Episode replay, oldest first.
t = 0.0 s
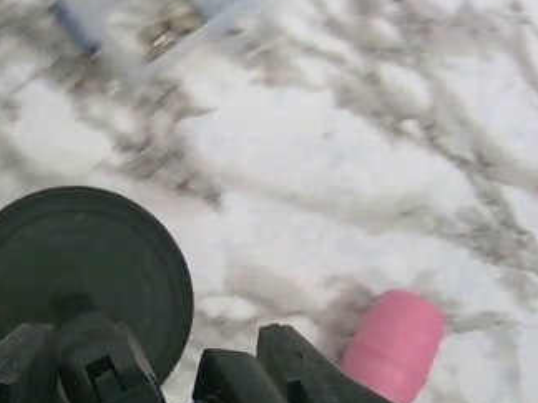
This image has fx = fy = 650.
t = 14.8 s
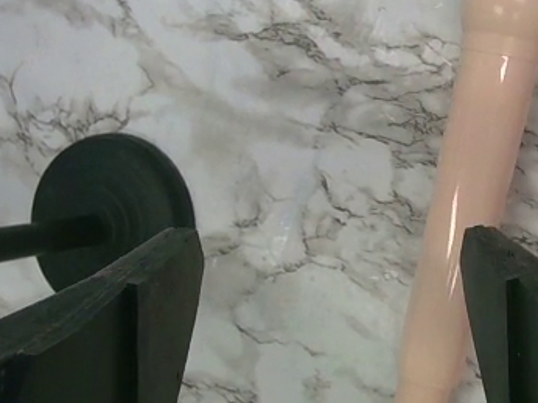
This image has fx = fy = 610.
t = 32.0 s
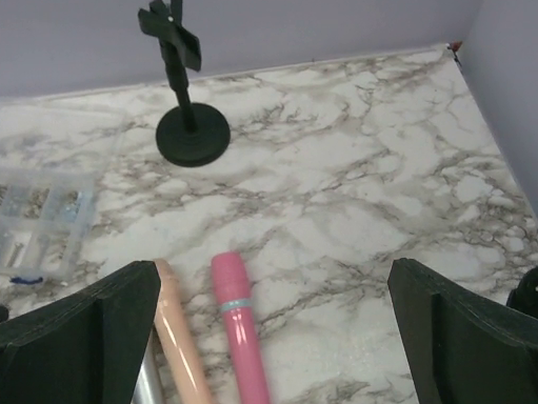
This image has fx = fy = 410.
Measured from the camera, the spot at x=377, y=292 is 52 centimeters away.
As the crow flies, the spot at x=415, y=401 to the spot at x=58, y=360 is 48 centimeters.
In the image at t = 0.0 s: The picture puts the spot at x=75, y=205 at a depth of 30 centimeters.
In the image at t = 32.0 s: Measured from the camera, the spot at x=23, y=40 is 58 centimeters away.
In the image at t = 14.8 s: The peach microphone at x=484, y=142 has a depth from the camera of 24 centimeters.
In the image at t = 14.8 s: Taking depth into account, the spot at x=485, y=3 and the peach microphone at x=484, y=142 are 6 centimeters apart.
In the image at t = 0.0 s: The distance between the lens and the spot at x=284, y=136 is 39 centimeters.
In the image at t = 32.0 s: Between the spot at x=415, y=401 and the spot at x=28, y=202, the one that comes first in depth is the spot at x=415, y=401.
